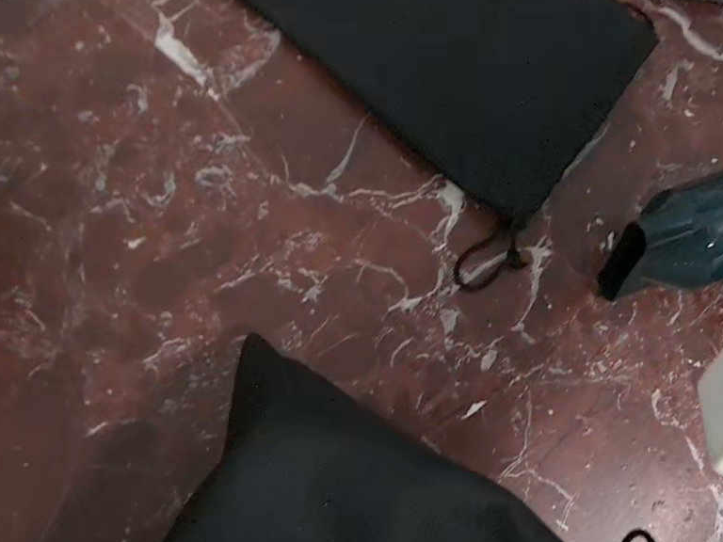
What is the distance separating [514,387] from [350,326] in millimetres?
99

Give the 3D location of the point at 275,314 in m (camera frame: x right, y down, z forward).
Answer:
(-0.040, 0.021, 0.362)

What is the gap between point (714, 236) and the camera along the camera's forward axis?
0.344 metres

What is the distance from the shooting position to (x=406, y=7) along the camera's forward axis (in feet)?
1.369

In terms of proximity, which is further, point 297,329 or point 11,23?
point 11,23

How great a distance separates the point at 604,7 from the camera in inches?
17.33

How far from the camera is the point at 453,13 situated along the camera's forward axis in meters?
0.422

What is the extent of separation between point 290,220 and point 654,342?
9.32 inches

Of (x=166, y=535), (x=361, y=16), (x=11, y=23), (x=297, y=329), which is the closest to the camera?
(x=166, y=535)

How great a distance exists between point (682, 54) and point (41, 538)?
19.03 inches

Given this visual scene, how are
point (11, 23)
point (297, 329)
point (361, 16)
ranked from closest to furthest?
point (297, 329), point (11, 23), point (361, 16)

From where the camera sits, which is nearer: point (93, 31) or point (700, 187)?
point (700, 187)

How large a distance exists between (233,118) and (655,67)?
1.005ft

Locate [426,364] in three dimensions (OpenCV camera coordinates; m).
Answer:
(0.038, 0.049, 0.364)

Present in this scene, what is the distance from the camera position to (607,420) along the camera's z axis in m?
0.369

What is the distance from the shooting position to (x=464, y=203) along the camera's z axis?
39.4 cm

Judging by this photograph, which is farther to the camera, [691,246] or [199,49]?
[199,49]

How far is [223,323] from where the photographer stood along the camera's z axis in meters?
0.358

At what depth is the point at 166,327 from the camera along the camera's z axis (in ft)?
1.160

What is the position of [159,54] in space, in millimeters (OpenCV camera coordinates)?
(-103, -112, 392)

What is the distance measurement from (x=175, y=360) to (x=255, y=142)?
0.117 meters

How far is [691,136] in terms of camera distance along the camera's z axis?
0.438 meters

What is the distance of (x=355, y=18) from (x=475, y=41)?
78 millimetres
